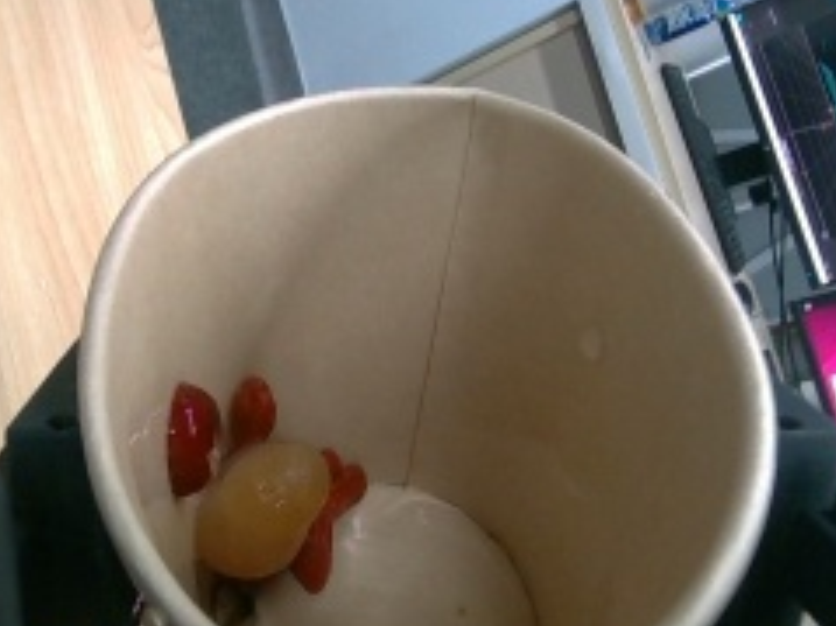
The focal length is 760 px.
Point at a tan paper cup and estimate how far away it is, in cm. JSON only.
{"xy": [400, 250], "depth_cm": 12.0}
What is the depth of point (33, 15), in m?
0.430
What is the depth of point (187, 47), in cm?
151.7
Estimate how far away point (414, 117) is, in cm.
10.1
